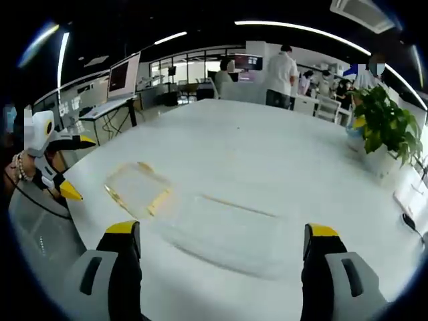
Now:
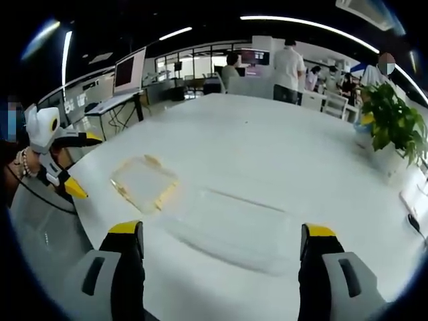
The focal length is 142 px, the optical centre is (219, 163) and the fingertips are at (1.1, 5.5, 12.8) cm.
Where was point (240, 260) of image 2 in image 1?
[234, 265]
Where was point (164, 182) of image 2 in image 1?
[157, 188]
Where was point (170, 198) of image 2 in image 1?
[163, 204]
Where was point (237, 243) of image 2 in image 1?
[231, 248]
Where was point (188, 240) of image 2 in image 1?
[182, 245]
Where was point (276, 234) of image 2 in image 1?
[270, 239]
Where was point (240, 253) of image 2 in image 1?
[234, 257]
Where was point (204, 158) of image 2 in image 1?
[197, 164]
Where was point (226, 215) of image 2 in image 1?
[219, 221]
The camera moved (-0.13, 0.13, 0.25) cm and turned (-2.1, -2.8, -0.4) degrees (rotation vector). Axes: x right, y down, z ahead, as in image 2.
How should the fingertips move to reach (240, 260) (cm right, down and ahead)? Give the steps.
In image 1: (234, 265)
Lens distortion: too large to triangulate
Depth by eye ~ 15.3 cm
Right of the camera ~ 2.8 cm
Down from the camera ~ 12.7 cm
Offset = (right, down, depth) - fingertips = (2.8, 12.7, 15.3) - (1.1, 5.5, 12.8) = (1.7, 7.2, 2.5) cm
Would closing now pinch that exact spot? no
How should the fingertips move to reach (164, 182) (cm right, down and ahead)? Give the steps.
In image 1: (157, 188)
Lens distortion: small
With the camera's turn undone = (157, 188) rotated by (2.1, 2.8, 0.4) degrees = (165, 182)
Disparity in x = 165 - 164 = 1 px, too small to triangulate
Depth by eye ~ 27.4 cm
Right of the camera ~ -11.2 cm
Down from the camera ~ 3.9 cm
Offset = (right, down, depth) - fingertips = (-11.2, 3.9, 27.4) - (1.1, 5.5, 12.8) = (-12.3, -1.6, 14.6) cm
Would closing now pinch that exact spot? no
